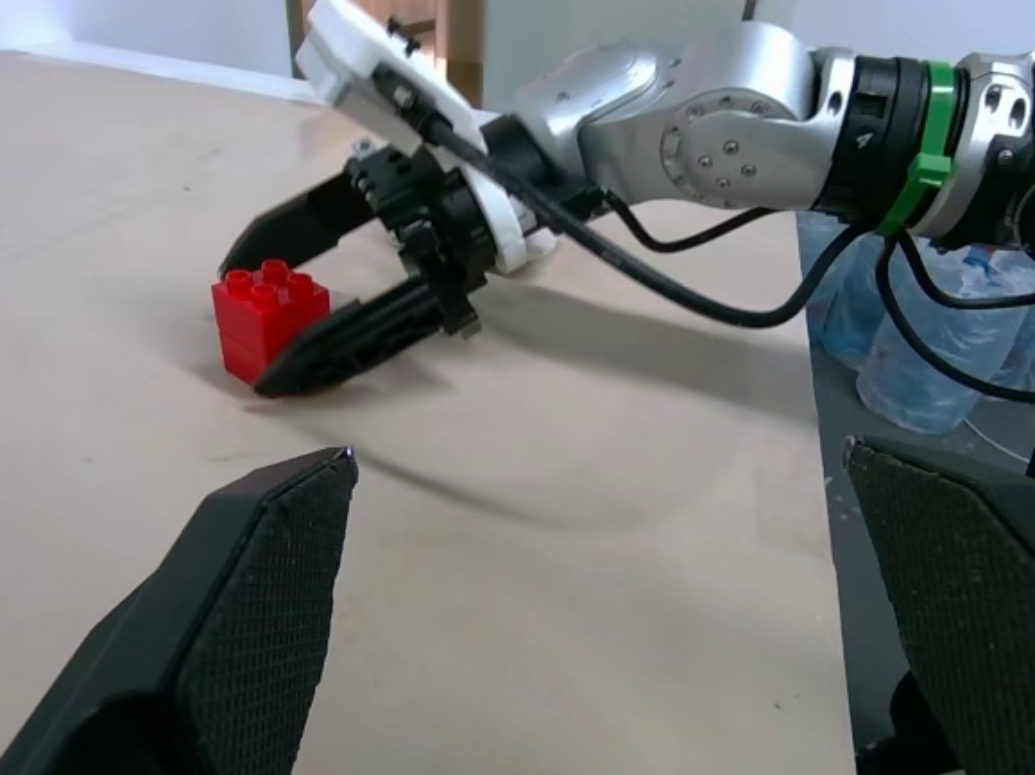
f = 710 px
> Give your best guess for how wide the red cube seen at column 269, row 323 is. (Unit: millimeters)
41
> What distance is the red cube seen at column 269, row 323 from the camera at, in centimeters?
24.3
